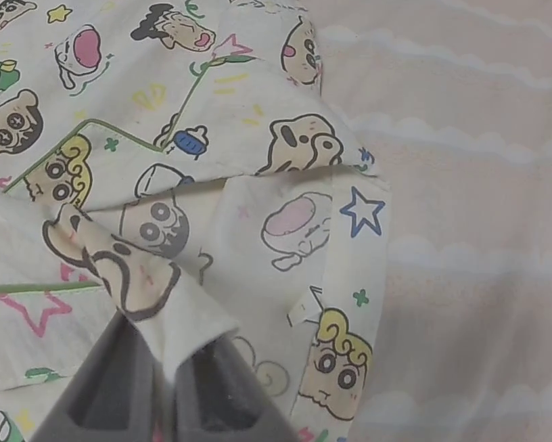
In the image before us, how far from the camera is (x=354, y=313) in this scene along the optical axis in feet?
0.583

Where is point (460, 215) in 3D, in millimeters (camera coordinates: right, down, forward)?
(107, 1, 208)

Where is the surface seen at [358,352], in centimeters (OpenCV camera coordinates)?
(4.0, 6.1, 17.3)

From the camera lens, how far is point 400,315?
0.604 feet

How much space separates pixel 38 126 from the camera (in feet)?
0.581

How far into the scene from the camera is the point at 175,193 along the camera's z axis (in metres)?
0.185

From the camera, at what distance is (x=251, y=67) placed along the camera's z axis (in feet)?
0.599

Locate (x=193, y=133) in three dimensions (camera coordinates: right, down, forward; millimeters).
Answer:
(-43, -45, 179)

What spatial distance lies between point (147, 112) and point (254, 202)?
0.091 m

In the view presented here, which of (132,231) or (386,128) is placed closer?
(132,231)

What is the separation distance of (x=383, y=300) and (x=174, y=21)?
0.218 m

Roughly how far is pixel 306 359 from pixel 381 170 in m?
0.109

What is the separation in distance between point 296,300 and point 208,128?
0.096 metres

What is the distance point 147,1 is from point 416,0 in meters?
0.233

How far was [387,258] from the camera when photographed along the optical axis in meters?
0.193

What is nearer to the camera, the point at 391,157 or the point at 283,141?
the point at 283,141

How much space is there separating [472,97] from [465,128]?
0.106 feet

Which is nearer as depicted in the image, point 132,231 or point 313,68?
point 132,231

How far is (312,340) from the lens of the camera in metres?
0.170

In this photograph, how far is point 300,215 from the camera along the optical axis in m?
0.191

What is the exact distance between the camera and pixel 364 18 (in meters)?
0.255
